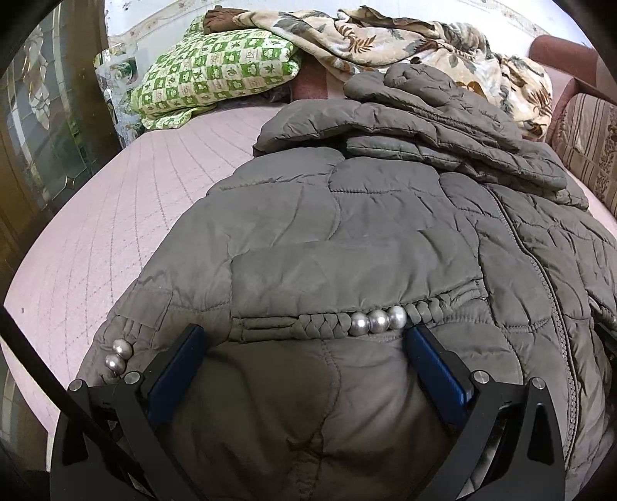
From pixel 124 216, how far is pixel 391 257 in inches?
11.58

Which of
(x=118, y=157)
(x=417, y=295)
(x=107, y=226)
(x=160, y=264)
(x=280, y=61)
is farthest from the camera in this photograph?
(x=118, y=157)

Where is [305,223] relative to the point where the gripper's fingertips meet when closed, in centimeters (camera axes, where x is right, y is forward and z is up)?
(-0.1, 0.9, 5.4)

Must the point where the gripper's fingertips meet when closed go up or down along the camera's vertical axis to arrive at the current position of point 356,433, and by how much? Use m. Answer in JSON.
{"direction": "down", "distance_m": 0.028}

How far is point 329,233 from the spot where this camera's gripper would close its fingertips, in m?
0.050

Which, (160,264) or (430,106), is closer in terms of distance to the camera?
(160,264)

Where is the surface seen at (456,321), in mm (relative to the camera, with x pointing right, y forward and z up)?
(69, 92, -30)

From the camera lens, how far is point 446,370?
6.5 centimetres

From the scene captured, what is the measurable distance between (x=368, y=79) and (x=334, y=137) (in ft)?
0.578

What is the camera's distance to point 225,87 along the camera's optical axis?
0.449 metres

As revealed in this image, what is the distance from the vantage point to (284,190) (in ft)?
0.540

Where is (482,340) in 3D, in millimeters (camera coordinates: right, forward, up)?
(80, 82, -38)

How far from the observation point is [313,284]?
110 millimetres

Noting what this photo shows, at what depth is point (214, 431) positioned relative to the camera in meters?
0.068

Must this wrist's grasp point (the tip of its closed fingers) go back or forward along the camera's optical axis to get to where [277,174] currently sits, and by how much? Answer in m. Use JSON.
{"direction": "forward", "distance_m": 0.054}

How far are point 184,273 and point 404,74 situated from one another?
0.369 metres

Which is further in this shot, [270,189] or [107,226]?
[107,226]

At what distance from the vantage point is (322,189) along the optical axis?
165mm

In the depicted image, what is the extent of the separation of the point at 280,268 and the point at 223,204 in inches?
2.89

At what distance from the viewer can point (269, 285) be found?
0.111 metres

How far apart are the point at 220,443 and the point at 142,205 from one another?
0.278 metres

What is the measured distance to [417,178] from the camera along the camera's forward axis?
0.568ft

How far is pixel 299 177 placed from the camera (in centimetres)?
18.0

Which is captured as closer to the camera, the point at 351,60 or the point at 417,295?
the point at 417,295

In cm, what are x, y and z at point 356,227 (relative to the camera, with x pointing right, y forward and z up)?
(2.9, 13.6, 1.7)

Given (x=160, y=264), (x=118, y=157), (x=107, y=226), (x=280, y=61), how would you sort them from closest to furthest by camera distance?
(x=160, y=264) < (x=107, y=226) < (x=280, y=61) < (x=118, y=157)

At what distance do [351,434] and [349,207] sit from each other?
12.7cm
